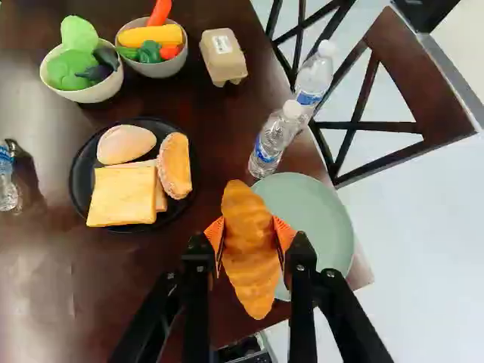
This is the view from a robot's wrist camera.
**Question:** Compared with the croissant at pixel (249, 250), is the green plate at pixel (318, 219) closer to the camera or farther from it?
**Answer:** farther

**Question:** Versus the pale bun at pixel (126, 144), is the croissant at pixel (249, 250) closer or farther in camera depth?
**Answer:** closer

**Question:** From the camera's view, compared with the square yellow slice at pixel (122, 197), is the green plate at pixel (318, 219) right or left?
**Answer:** right

**Question:** If the pale bun at pixel (126, 144) were slid to the croissant at pixel (249, 250), which way would it move in the image, down or up?
**Answer:** down

**Question:** If a person carried the small carton at pixel (224, 57) to the croissant at pixel (249, 250), would they be moving it farther from the camera or closer to the camera?
**Answer:** closer

**Question:** Is the square yellow slice at pixel (122, 197) closer to the camera or farther from it than the croissant at pixel (249, 250)?
**Answer:** farther

